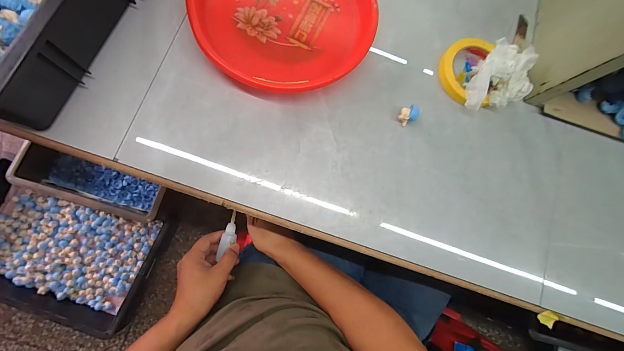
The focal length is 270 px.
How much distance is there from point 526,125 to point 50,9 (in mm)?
614

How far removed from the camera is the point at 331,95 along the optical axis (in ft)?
1.277

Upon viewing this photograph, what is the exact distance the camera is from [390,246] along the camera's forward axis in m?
0.366

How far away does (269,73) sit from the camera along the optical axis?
0.373m

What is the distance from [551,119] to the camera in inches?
16.71

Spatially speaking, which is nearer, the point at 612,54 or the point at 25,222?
the point at 612,54

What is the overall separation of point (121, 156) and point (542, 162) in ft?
1.949

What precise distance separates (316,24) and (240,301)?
0.431 meters

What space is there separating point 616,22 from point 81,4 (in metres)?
0.615

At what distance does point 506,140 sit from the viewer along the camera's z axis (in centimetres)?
41.6

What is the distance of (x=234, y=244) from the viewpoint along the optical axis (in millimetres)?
468

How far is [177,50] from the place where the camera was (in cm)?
37.1

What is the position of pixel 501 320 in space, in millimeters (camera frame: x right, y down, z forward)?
(679, 520, 971)

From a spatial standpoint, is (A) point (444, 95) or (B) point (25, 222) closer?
(A) point (444, 95)

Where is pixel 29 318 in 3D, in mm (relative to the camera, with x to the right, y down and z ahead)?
(-934, 473, 895)

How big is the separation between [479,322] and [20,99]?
1404mm

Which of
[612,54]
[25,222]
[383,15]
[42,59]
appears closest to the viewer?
[42,59]

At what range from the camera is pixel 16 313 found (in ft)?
2.919

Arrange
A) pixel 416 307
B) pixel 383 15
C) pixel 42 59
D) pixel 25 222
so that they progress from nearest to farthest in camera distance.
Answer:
pixel 42 59 → pixel 383 15 → pixel 416 307 → pixel 25 222

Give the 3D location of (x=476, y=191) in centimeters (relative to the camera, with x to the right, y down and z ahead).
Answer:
(24.0, 2.3, 39.4)

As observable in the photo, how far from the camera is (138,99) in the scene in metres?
0.353

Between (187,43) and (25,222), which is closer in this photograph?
(187,43)

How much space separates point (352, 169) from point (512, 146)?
25.4 cm
